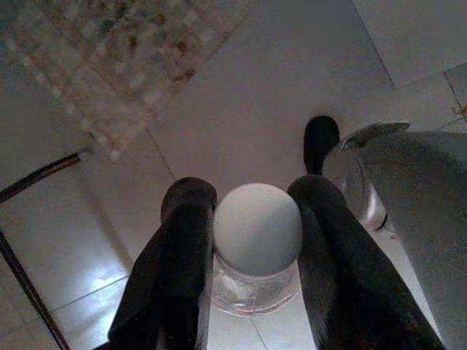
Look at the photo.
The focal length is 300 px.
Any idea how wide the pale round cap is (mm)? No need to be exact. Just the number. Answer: 24
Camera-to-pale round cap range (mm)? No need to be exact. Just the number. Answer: 82
